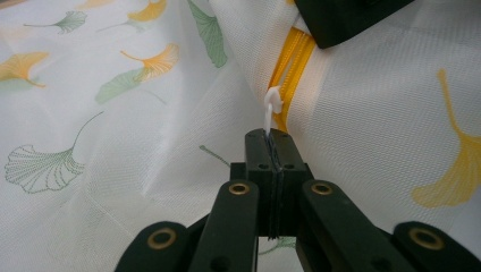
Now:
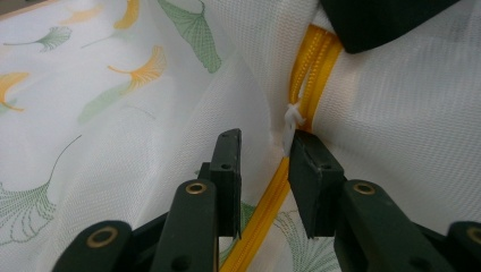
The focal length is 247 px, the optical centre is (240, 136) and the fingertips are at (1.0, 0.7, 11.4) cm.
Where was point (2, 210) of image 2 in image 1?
[36, 166]
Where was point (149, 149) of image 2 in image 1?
[160, 128]
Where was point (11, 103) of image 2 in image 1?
[35, 80]
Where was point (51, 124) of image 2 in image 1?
[72, 99]
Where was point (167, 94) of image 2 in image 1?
[177, 83]
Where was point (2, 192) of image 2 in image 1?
[34, 152]
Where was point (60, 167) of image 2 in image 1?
[83, 136]
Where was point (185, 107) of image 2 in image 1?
[193, 95]
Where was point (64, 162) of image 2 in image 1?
[85, 132]
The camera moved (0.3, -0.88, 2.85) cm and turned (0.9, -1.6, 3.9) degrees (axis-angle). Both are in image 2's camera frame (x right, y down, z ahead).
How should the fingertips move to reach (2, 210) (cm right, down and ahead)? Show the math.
In image 1: (36, 166)
Lens distortion: small
Without the rotation = (36, 166) rotated by (-0.9, 1.6, -3.9) degrees = (49, 183)
Shift in x = 49 - 2 = 47 px
Pixels from centre = 49 - 240 = -191 px
Depth = (focal length * move right - pixels from centre * move ahead) / shift = (247 * 0.3 - (-191) * 2.85) / 47 = (74.1 - (-544.35)) / 47 = 618.45 / 47 = 13.2 cm
Right of the camera = (x - centre x) * depth / focal length = (2 - 240) * 13.2 / 247 = -12.7 cm
Down from the camera = (y - centre y) * depth / focal length = (210 - 136) * 13.2 / 247 = 4.0 cm
Offset = (right, down, depth) - fingertips = (-12.7, 4.0, 13.2) - (1.0, 0.7, 11.4) = (-13.7, 3.3, 1.8) cm
Between the fingers? no
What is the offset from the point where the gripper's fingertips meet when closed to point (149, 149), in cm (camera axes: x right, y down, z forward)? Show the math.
In image 1: (160, 128)
Lens distortion: small
Without the rotation = (160, 128) rotated by (-0.9, 1.6, -3.9) degrees = (167, 137)
Shift in x = 167 - 149 = 18 px
Pixels from centre = 167 - 240 = -73 px
Depth = (focal length * move right - pixels from centre * move ahead) / shift = (247 * 0.3 - (-73) * 2.85) / 18 = (74.1 - (-208.05)) / 18 = 282.15 / 18 = 15.7 cm
Right of the camera = (x - centre x) * depth / focal length = (149 - 240) * 15.7 / 247 = -5.8 cm
Down from the camera = (y - centre y) * depth / focal length = (149 - 136) * 15.7 / 247 = 0.8 cm
Offset = (right, down, depth) - fingertips = (-5.8, 0.8, 15.7) - (1.0, 0.7, 11.4) = (-6.8, 0.1, 4.3) cm
Between the fingers? no
